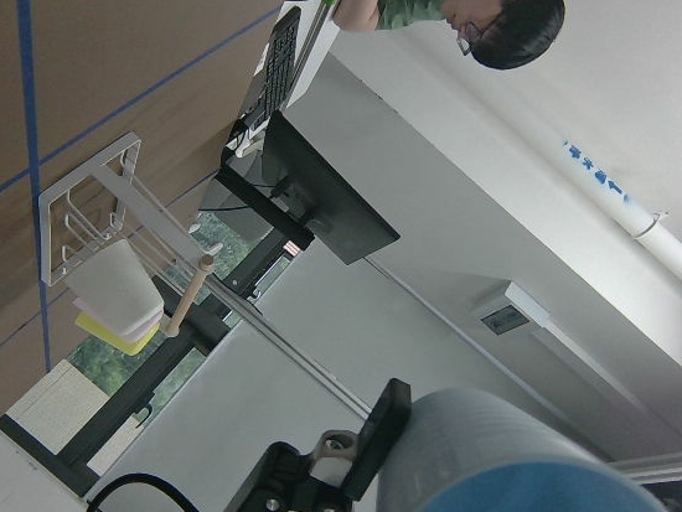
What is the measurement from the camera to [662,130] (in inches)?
99.84

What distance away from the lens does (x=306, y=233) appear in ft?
4.11

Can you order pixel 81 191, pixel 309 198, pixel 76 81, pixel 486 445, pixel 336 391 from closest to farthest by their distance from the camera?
pixel 486 445, pixel 76 81, pixel 81 191, pixel 309 198, pixel 336 391

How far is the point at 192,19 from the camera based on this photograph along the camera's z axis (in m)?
0.57

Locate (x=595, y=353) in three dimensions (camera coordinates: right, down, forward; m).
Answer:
(1.185, 0.456, 2.698)

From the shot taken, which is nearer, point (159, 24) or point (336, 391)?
point (159, 24)

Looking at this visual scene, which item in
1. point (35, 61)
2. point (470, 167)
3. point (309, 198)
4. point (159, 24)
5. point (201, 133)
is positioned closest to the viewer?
point (35, 61)

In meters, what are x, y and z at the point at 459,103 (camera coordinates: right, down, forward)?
(0.520, -0.670, 2.531)

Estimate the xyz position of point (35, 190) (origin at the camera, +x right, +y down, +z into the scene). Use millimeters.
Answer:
(-300, -64, 561)

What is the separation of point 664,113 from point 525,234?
2.657 feet

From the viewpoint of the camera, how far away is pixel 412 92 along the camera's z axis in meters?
2.45

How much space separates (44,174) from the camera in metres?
0.55

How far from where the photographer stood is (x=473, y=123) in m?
2.52

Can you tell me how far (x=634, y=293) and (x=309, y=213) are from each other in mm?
1845

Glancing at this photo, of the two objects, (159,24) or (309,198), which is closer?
(159,24)

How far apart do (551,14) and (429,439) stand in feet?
4.03

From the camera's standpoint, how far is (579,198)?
2.58 m

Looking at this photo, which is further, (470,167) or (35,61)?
(470,167)

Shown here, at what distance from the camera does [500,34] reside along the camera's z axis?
4.204 feet

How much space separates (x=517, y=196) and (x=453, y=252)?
0.43 meters

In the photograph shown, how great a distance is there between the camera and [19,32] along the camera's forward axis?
381 millimetres

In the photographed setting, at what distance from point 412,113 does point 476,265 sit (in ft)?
2.61

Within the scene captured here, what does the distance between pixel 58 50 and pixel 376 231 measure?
0.70m
